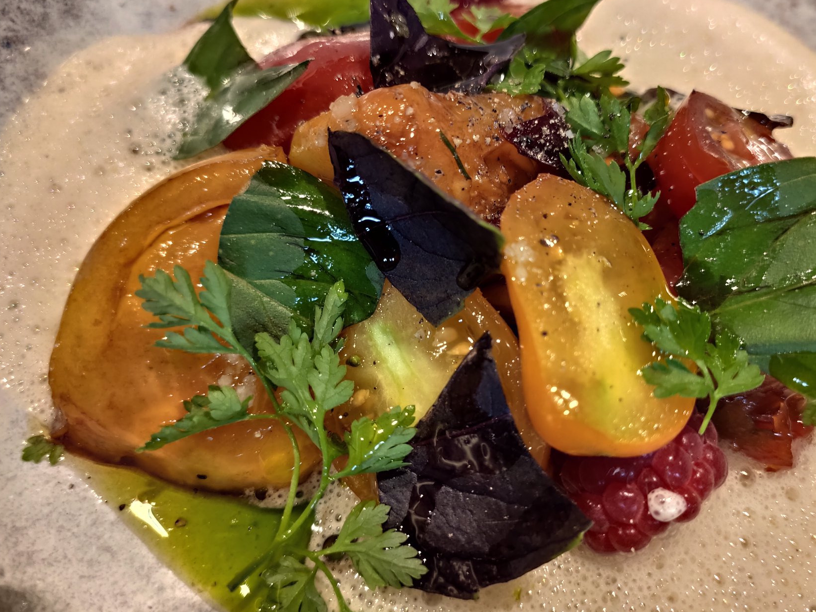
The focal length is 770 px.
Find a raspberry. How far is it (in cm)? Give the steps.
Position in the image: (637, 486)
Edge pixels: (585, 512), (724, 454)
Size in the image = sqrt((724 - 585)**2 + (512 - 454)**2) = 151 px
Real size ~ 2.0 cm
Distance from the camera = focal length * real size / size in the image = 770 * 2.0 / 151 = 10.2 cm
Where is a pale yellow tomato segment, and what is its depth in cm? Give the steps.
Position in the image: (584, 322)
Edge pixels: (548, 175), (618, 454)
Size in the image = sqrt((618 - 548)**2 + (454 - 175)**2) = 288 px
Real size ~ 3.6 cm
Distance from the camera = focal length * real size / size in the image = 770 * 3.6 / 288 = 9.6 cm
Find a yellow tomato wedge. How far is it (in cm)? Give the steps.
Position in the image: (152, 375)
Edge pixels: (152, 188), (170, 479)
Size in the image = sqrt((170 - 152)**2 + (479 - 188)**2) = 292 px
Real size ~ 4.1 cm
Distance from the camera = focal length * real size / size in the image = 770 * 4.1 / 292 = 10.8 cm
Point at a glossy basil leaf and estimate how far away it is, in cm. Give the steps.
Position in the image: (475, 489)
Edge pixels: (461, 360), (491, 582)
Size in the image = sqrt((491 - 461)**2 + (582 - 360)**2) = 224 px
Real size ~ 2.9 cm
Distance from the camera = focal length * real size / size in the image = 770 * 2.9 / 224 = 10.0 cm
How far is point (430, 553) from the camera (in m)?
0.101
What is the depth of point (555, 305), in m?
0.095
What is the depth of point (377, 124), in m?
0.102
